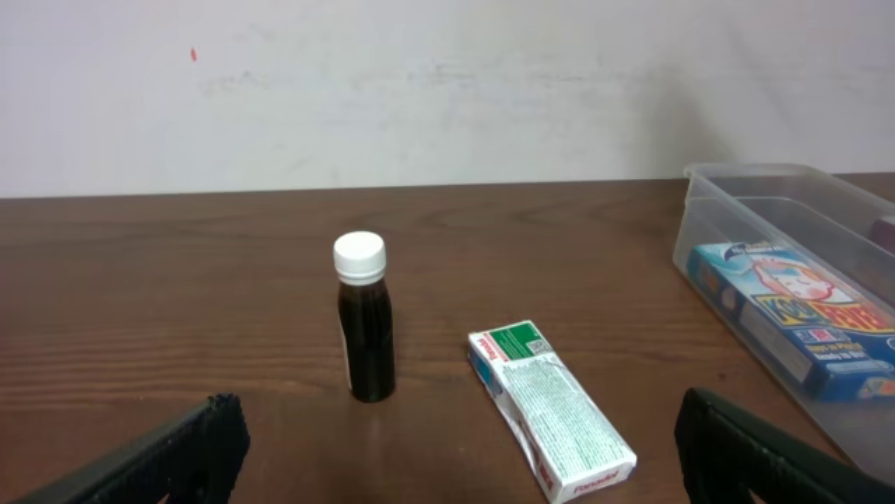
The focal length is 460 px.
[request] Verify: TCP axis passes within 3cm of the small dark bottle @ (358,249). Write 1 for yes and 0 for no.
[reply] 0
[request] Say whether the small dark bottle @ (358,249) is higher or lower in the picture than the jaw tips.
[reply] higher
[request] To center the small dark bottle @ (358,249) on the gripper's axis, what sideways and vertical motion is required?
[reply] 5.2cm to the left, then 4.0cm down
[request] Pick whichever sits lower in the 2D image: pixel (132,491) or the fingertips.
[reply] pixel (132,491)
